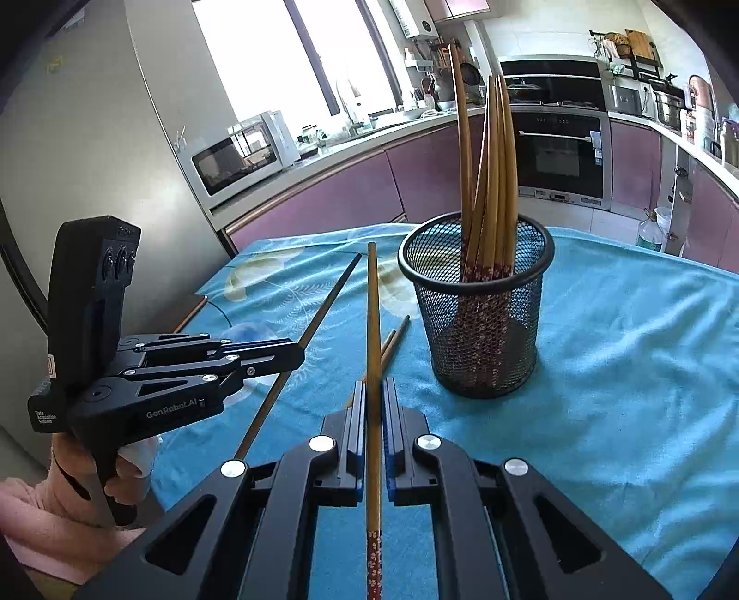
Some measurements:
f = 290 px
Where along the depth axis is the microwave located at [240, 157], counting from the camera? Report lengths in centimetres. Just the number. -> 81.0
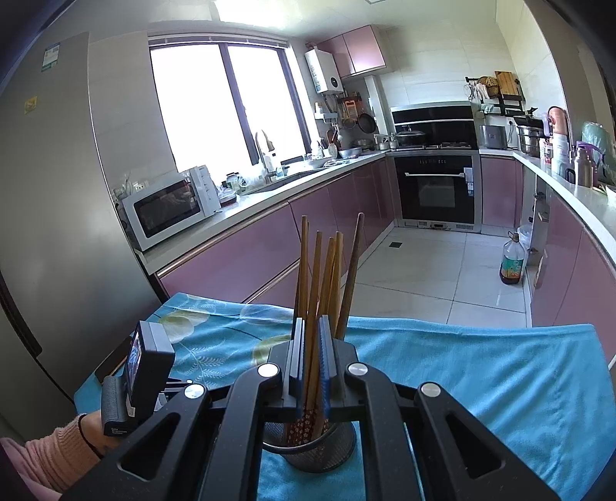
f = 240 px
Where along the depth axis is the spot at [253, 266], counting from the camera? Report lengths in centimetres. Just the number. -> 105.2
